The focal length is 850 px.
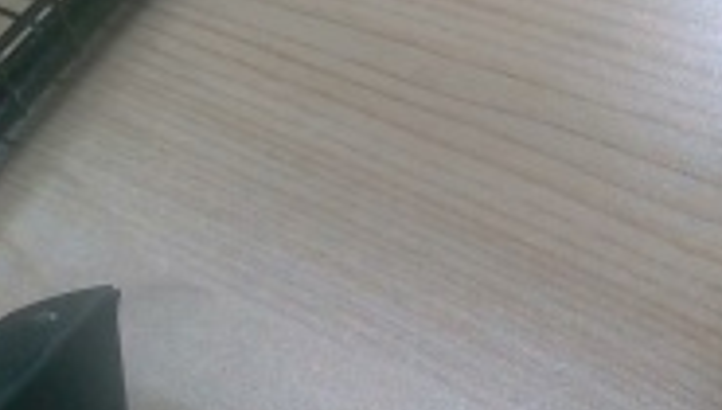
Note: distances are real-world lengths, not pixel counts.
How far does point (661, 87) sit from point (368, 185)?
48 millimetres

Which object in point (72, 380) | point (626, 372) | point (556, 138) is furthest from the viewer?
point (556, 138)

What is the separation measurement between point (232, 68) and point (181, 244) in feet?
0.106

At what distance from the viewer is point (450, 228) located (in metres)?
0.117

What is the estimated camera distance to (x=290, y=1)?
14.2cm

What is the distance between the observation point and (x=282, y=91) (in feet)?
0.433

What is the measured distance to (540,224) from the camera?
11.7cm

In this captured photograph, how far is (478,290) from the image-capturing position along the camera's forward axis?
0.365ft

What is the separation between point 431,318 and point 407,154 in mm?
27

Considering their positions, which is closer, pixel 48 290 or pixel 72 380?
pixel 72 380

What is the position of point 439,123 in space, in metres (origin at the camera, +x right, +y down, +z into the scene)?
(0.012, -0.012, 0.127)

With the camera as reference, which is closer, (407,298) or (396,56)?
(407,298)

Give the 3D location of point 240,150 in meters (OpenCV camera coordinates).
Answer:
(-0.017, -0.008, 0.126)

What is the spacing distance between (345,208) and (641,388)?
0.046 m

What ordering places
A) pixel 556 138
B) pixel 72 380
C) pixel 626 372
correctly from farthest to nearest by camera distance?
pixel 556 138
pixel 626 372
pixel 72 380

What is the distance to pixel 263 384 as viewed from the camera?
0.105 meters

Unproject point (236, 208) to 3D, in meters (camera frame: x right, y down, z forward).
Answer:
(-0.017, 0.001, 0.120)

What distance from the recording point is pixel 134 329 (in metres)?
0.111

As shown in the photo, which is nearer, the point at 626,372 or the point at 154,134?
the point at 626,372

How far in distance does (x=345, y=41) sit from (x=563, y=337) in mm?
60

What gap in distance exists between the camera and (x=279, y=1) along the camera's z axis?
5.61 inches

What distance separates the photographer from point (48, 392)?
7.3 cm

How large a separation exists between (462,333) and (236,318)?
29 mm
